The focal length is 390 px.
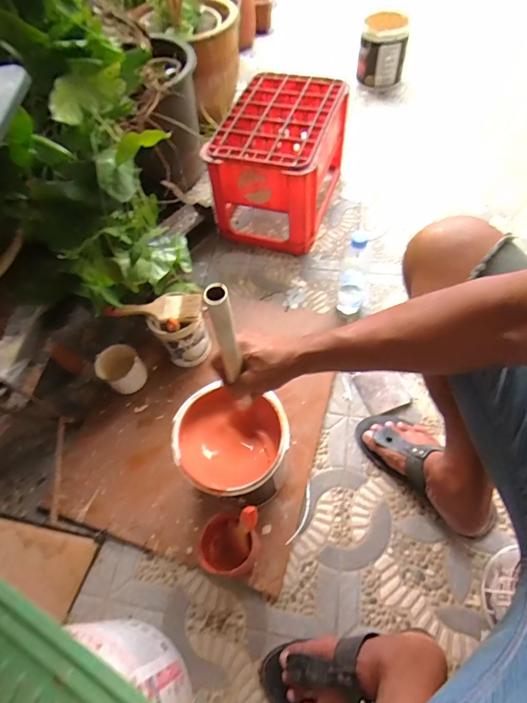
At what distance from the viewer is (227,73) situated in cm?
123.5

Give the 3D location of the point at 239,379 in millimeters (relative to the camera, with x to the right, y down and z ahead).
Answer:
(-31, 36, 500)

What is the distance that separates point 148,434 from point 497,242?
0.70 metres

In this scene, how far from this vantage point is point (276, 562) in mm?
670

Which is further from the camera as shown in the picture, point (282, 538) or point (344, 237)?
point (344, 237)

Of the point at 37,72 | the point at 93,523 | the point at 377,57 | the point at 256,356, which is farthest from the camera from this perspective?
the point at 377,57

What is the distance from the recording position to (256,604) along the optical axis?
0.66 meters

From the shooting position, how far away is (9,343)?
0.72m

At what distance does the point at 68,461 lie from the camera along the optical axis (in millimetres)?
795

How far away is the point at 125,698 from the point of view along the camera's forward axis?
293 mm

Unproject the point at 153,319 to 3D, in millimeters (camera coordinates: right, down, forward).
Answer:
(-224, -64, 788)

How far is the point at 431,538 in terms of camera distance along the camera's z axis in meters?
0.69

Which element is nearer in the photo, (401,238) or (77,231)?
(77,231)

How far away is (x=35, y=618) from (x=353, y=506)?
54.2 centimetres

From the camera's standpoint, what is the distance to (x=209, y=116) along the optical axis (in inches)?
48.49

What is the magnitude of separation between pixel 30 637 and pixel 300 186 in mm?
853

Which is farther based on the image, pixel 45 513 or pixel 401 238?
pixel 401 238

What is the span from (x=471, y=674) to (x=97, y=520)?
64.0 centimetres

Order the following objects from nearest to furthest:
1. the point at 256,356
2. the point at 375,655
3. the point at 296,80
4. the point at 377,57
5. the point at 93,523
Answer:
the point at 256,356
the point at 375,655
the point at 93,523
the point at 296,80
the point at 377,57

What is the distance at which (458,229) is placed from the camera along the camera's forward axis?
1.549ft

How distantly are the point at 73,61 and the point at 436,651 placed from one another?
105.4 cm

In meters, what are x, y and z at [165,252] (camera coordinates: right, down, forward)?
(-0.211, -0.214, 0.834)

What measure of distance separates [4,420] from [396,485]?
2.399 ft
